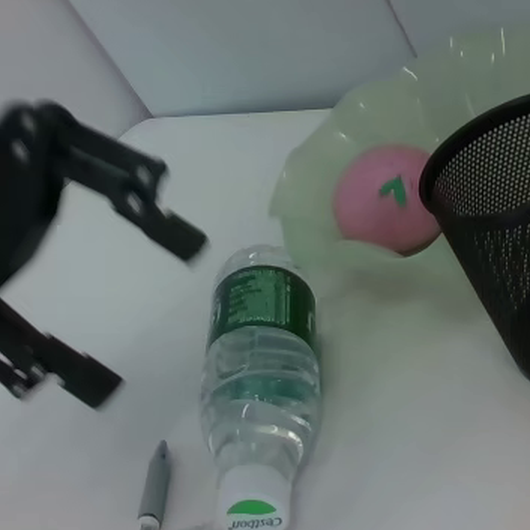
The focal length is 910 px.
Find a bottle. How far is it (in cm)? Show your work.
Position in the image: (260, 373)
Endpoints: (201, 393), (319, 393)
Apparent span = 319 − 201 = 118 px
True span ≈ 5.8 cm
Distance = focal length × true span / apparent span = 910 × 5.8 / 118 = 44.7 cm
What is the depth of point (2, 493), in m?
0.572
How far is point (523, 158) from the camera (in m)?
0.401
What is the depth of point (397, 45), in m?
0.670
